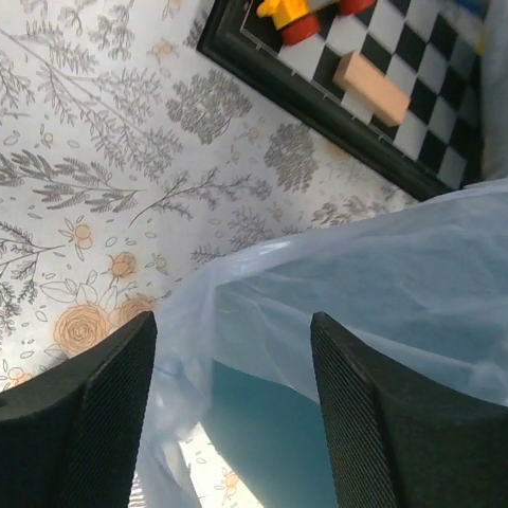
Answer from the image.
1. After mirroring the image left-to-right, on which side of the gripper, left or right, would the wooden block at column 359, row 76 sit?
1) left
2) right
1
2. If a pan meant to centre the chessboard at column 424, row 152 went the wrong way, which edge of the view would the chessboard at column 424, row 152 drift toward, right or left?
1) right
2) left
1
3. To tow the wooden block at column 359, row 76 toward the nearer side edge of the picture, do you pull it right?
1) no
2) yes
2
